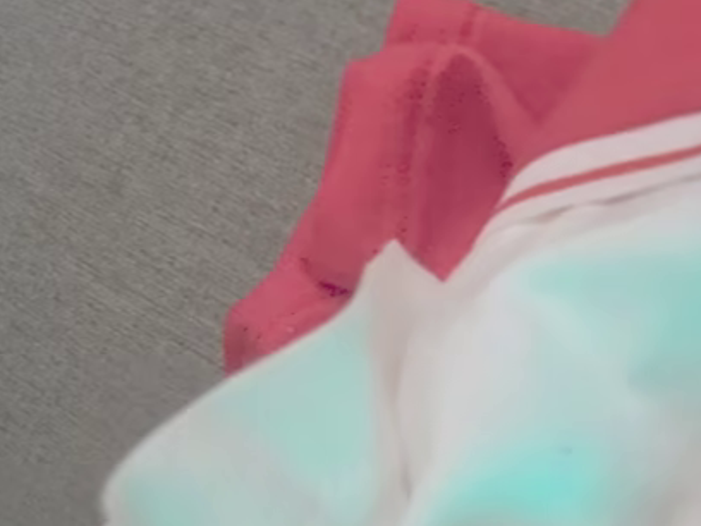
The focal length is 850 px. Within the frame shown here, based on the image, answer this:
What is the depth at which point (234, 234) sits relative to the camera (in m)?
0.202

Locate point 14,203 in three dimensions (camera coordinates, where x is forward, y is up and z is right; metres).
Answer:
(0.228, 0.014, -0.086)

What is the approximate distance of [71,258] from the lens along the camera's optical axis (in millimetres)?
217

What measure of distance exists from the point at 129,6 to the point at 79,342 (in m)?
0.088

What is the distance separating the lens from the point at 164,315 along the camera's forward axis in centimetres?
20.4

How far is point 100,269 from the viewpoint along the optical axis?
214 millimetres

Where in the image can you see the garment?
(684, 332)

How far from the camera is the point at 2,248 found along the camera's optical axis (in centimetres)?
22.7

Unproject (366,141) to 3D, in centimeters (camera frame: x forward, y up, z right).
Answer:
(16.0, 2.2, 0.3)

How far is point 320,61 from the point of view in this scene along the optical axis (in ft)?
0.681

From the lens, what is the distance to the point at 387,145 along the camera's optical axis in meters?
0.158

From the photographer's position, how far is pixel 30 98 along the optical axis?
0.772ft
